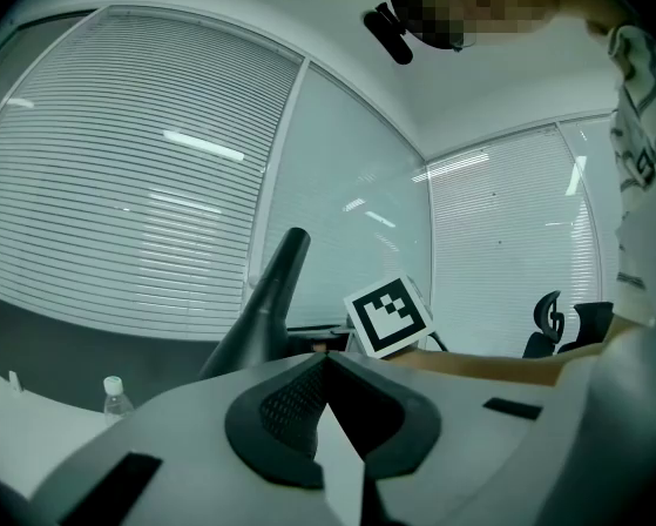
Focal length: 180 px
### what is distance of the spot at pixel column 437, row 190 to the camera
129.1 centimeters

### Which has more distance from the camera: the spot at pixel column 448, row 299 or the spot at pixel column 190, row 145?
the spot at pixel column 448, row 299

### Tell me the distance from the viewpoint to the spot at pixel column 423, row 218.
122.7 centimeters

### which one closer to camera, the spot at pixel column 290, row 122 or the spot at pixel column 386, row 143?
the spot at pixel column 290, row 122

